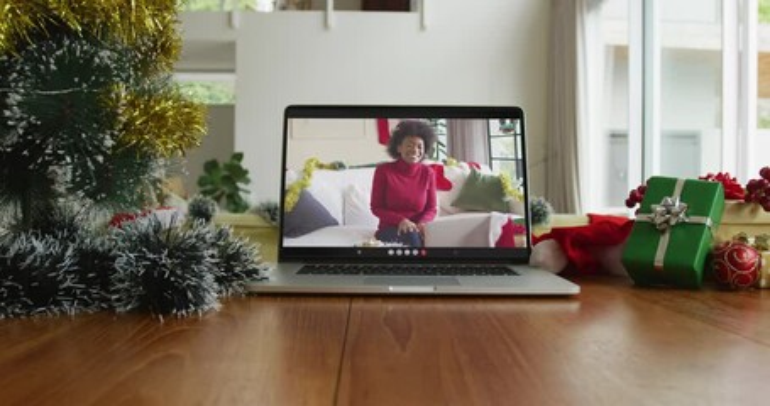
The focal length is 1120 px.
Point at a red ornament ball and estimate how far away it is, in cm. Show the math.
Pixel: (737, 264)
Edges: (713, 251), (759, 278)
Size in pixels = sqrt((759 - 713)^2 + (278 - 251)^2) = 53 px
True size ≈ 6.6 cm
Depth = focal length * true size / size in pixels = 1120 * 6.6 / 53 = 139.5 cm
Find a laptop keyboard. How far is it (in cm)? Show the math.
Pixel: (407, 269)
Edges: (300, 269), (517, 273)
Size in pixels = sqrt((517 - 300)^2 + (273 - 269)^2) = 217 px
True size ≈ 28.4 cm
Depth = focal length * true size / size in pixels = 1120 * 28.4 / 217 = 146.6 cm
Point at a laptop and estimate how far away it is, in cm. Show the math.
Pixel: (440, 241)
Edges: (281, 197), (528, 213)
Size in pixels = sqrt((528 - 281)^2 + (213 - 197)^2) = 248 px
True size ≈ 33.6 cm
Depth = focal length * true size / size in pixels = 1120 * 33.6 / 248 = 151.7 cm
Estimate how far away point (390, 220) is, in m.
1.511
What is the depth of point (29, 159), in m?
1.251
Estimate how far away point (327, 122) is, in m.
1.579
